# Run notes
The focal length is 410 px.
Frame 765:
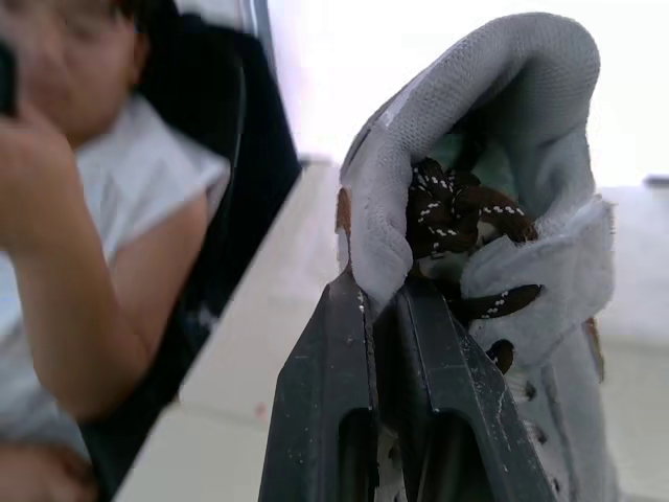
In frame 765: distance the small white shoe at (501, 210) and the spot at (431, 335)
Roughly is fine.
32 millimetres
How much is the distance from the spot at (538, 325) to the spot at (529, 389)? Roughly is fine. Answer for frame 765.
15 millimetres
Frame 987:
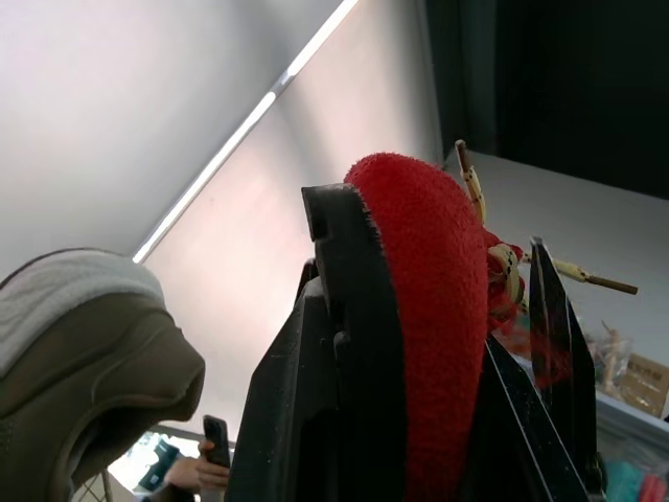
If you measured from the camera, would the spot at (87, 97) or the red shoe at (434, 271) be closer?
the red shoe at (434, 271)
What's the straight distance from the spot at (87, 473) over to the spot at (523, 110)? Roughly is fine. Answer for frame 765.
560 millimetres
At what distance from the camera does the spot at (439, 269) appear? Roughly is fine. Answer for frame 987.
62 millimetres
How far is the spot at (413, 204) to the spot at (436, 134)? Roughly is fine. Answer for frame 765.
15 millimetres
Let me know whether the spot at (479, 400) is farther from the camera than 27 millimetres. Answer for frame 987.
yes
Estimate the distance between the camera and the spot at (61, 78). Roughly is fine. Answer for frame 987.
783 millimetres
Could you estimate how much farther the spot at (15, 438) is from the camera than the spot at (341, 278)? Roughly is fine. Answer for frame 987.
109 millimetres
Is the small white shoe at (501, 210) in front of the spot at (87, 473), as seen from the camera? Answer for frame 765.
yes
